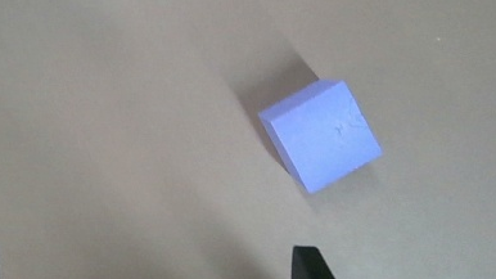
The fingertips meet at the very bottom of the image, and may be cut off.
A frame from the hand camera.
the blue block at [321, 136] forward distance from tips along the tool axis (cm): 19.1
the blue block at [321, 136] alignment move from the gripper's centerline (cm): right 11.3 and up 0.9
